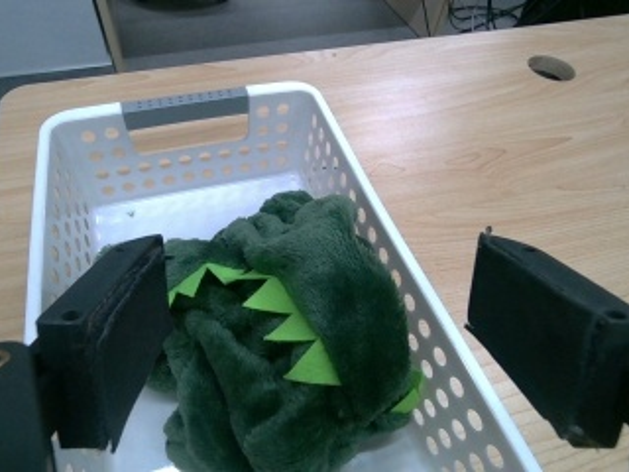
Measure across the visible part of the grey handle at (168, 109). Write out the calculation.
Physical span ≈ 7.7 cm
Opposite edges: (125, 116), (247, 99)
Span in pixels = √((247 − 125)² + (116 − 99)²) = 123 px
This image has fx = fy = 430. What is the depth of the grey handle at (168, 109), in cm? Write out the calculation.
Depth = focal length × physical span ÷ span in pixels = 430 × 7.7 ÷ 123 = 26.9 cm
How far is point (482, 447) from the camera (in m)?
0.170
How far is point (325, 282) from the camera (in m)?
0.147
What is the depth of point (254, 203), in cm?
31.3
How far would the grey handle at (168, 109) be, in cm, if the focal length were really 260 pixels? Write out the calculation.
Depth = focal length × physical span ÷ span in pixels = 260 × 7.7 ÷ 123 = 16.3 cm
